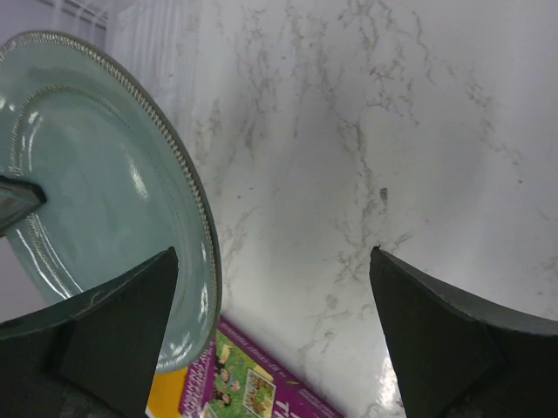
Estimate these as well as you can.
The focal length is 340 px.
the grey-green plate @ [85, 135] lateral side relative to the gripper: left
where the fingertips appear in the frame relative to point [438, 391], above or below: above
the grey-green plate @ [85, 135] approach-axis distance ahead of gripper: 3.2 inches
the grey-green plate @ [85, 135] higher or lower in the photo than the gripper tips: higher
